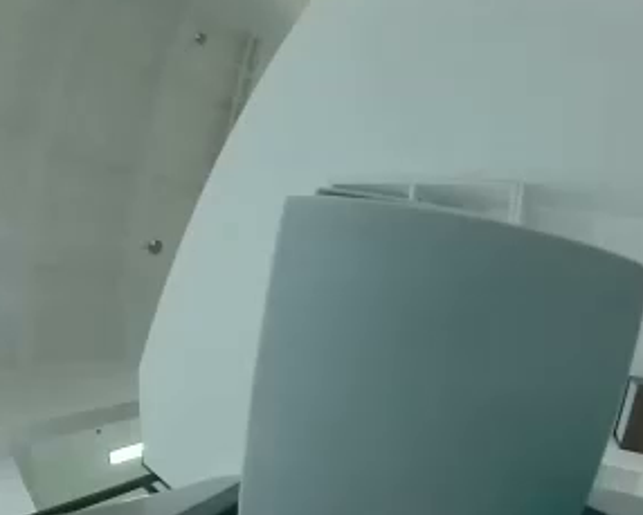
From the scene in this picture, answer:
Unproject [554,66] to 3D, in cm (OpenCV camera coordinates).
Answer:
(73.7, -67.3, 92.0)

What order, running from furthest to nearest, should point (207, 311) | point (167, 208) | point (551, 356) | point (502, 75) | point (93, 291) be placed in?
point (167, 208), point (93, 291), point (207, 311), point (502, 75), point (551, 356)

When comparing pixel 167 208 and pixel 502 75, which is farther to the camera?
pixel 167 208

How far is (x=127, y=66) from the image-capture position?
10.595ft

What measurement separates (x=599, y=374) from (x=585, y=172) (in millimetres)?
1130

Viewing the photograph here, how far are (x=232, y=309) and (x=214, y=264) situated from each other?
1.007ft

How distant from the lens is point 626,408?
0.645 m

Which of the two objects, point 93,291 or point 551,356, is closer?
point 551,356

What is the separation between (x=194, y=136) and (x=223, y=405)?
3.284m

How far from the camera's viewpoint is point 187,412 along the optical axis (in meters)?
1.980

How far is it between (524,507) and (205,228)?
2144 mm

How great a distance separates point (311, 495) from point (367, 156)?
1447 mm

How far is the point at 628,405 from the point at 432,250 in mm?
1062

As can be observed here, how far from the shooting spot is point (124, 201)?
3410 mm

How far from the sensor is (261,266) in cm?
169.4

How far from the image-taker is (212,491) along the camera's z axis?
8.2 cm

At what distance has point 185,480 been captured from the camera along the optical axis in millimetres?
1976

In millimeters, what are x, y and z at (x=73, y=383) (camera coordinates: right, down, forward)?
(-2525, 1144, 2966)

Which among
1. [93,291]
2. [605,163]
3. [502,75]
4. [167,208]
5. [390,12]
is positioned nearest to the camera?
[605,163]

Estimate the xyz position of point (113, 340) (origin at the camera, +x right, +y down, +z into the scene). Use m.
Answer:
(-2.214, 0.802, 3.341)

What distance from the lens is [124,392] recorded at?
3390 mm

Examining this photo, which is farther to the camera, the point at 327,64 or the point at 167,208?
the point at 167,208

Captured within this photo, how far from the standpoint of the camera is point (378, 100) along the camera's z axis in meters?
1.411
